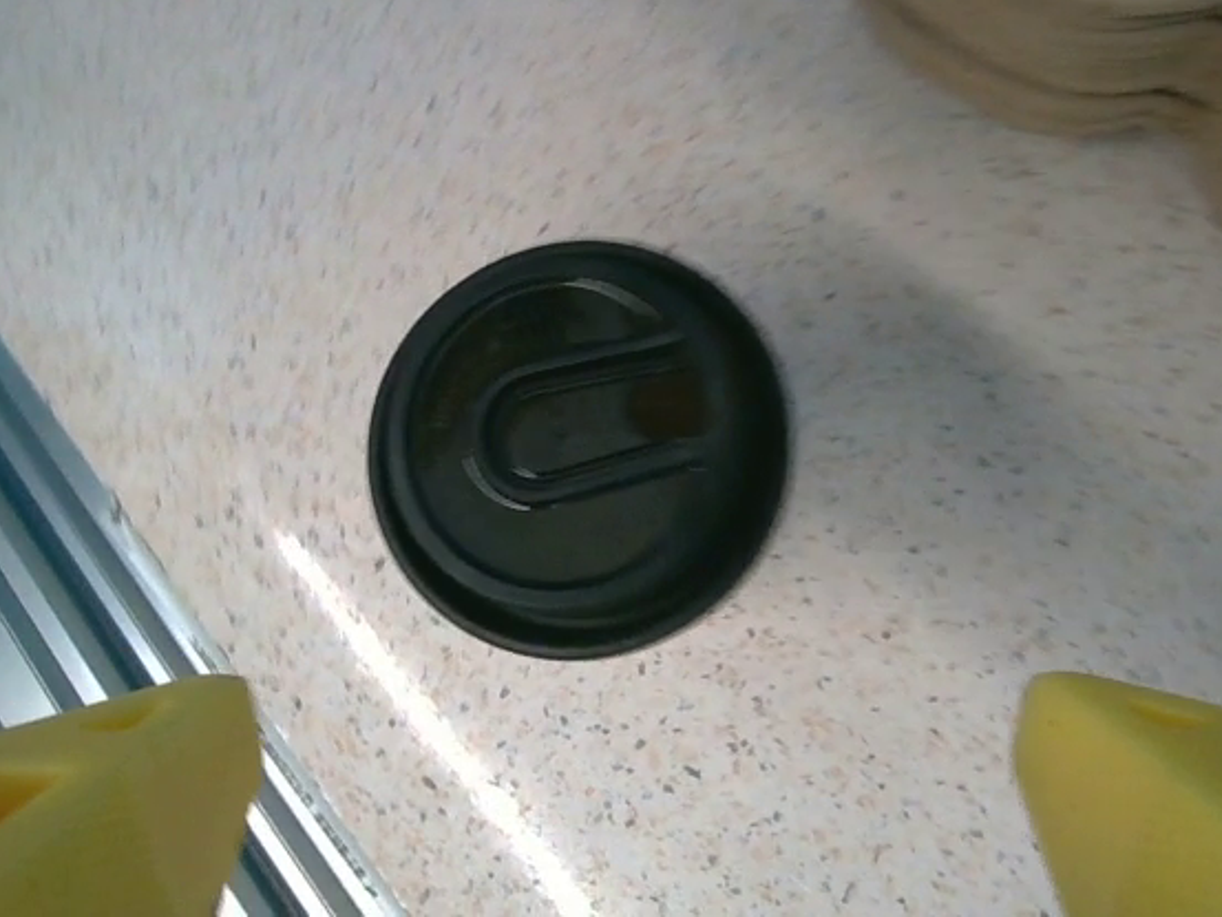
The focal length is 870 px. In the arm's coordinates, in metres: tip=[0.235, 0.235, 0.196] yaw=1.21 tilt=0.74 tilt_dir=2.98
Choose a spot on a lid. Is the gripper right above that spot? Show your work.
Lid: at (577, 436)
Where the gripper would land: (739, 658)
Error right in the image ~ -0.022 m
Error up in the image ~ 0.045 m
Image right, in the arm's axes = (cos(yaw), sin(yaw)) = (cos(1.21), sin(1.21)) = (0.353, 0.936)
Image up, in the arm's axes = (-sin(yaw), cos(yaw)) = (-0.936, 0.353)
Move = error right * image right + error up * image up = -0.022 * (0.353, 0.936) + 0.045 * (-0.936, 0.353) = (-0.050, -0.005) m
Target = tip + move = (0.235, 0.235) + (-0.050, -0.005) = (0.185, 0.230) m
Distance to move = sqrt((-0.050)**2 + (-0.005)**2) = 0.050 m
Lined up (within 0.02 m)? 0.050 >= 0.02, so no
